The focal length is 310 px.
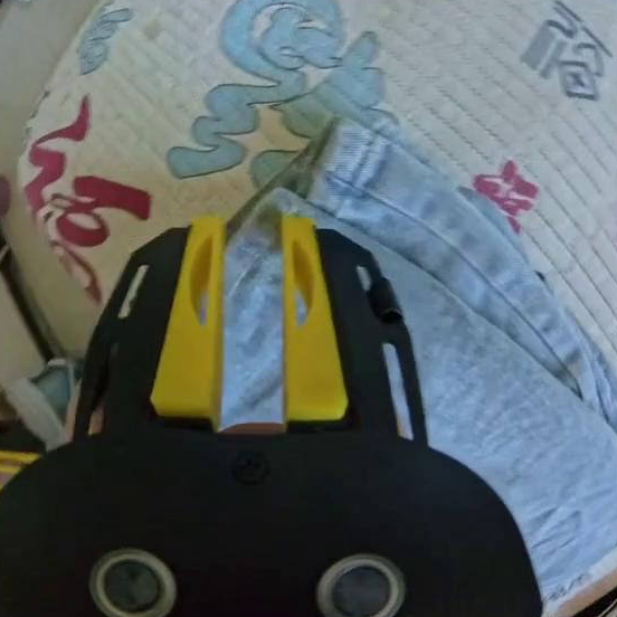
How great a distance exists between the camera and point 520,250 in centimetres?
15.8

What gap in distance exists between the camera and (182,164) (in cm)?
18.7

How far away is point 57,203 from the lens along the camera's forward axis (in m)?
0.217

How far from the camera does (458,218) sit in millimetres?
157

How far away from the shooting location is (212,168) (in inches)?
7.26

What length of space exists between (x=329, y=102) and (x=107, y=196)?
185 millimetres

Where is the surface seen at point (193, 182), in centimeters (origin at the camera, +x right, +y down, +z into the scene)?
(-7.7, -8.3, 18.9)

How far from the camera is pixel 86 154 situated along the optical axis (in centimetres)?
19.8

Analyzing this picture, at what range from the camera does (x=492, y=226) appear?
156 mm

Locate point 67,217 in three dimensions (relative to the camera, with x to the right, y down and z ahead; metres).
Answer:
(-0.214, -0.071, 0.218)

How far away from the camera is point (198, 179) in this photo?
188 millimetres

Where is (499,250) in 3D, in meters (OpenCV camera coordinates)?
(0.106, -0.026, 0.158)

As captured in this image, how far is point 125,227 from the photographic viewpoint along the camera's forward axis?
8.21 inches
